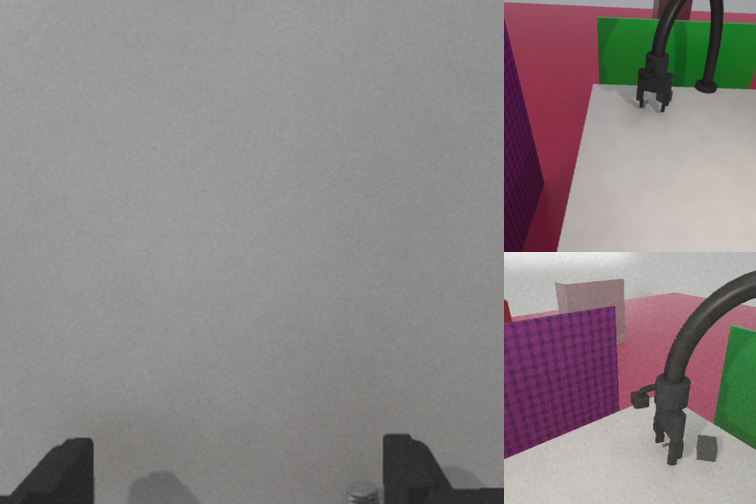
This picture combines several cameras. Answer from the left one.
(1) Is the spot at pixel (10, 154) nearer than 0.3 m to the camera or not?
1) No
2) Yes
Solution: 2)
(2) In three-dimensional space, how far apart are the spot at pixel (10, 154) and the spot at pixel (469, 460)?
1) 0.143 m
2) 0.263 m
Solution: 1)
(3) camera to the spot at pixel (460, 212) distance pls
1) 0.150 m
2) 0.072 m
3) 0.104 m
Solution: 1)
(4) Can you measure the spot at pixel (460, 212) to the spot at pixel (300, 341)?
1) 0.100 m
2) 0.360 m
3) 0.053 m
4) 0.190 m
Solution: 3)
(5) Taking depth into account, what's the distance between the spot at pixel (31, 291) and the spot at pixel (104, 340)?
1) 0.023 m
2) 0.079 m
3) 0.042 m
4) 0.012 m
Solution: 1)
(6) From where this photo was taken, how far away is the spot at pixel (104, 340)?
1) 0.075 m
2) 0.158 m
Solution: 2)
(7) From the camera, how far is the spot at pixel (110, 17)?
1) 0.331 m
2) 0.153 m
3) 0.714 m
Solution: 2)
